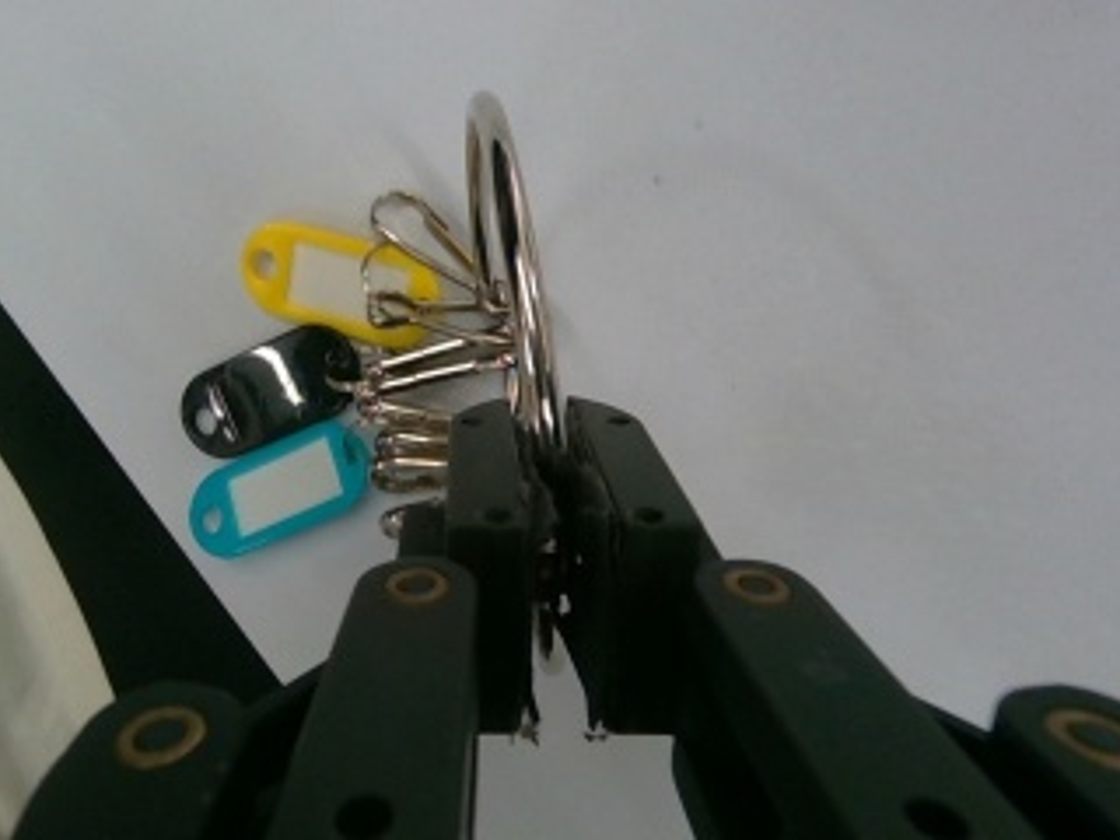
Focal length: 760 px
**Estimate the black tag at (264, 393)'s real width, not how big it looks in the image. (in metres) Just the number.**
0.022

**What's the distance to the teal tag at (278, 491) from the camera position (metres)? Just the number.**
0.177

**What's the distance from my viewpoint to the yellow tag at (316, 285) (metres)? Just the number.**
0.174

